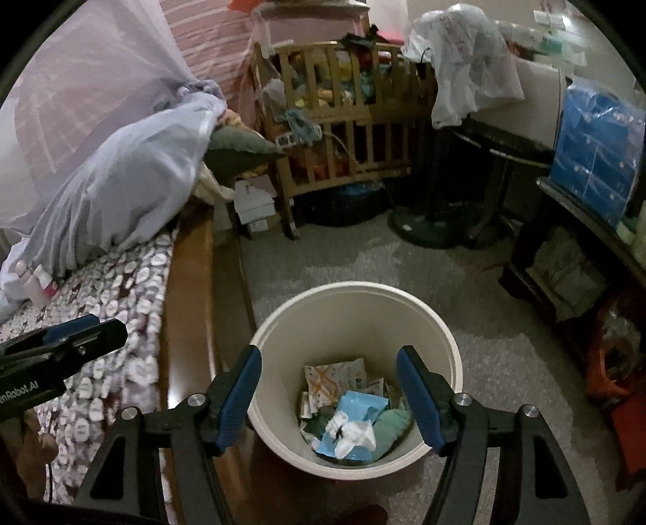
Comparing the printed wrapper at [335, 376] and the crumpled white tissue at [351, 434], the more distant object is the printed wrapper.
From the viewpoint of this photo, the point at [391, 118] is 83.4 centimetres away.
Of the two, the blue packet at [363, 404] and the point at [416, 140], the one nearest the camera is the blue packet at [363, 404].
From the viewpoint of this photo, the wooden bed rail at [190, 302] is 26.1 centimetres away.
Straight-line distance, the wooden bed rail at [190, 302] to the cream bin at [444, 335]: 31.3 centimetres.
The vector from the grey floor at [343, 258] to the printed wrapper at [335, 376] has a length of 60.7 centimetres.
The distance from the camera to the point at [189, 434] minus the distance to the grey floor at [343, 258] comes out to -92.0 centimetres.
